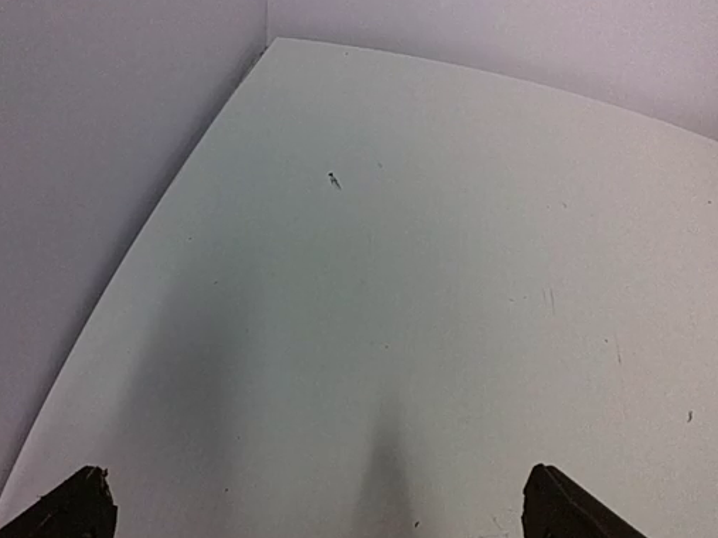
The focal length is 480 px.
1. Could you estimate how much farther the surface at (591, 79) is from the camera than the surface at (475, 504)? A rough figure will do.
9 in.
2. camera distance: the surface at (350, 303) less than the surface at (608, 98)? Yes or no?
Yes.
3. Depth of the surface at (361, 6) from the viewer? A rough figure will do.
15 in.
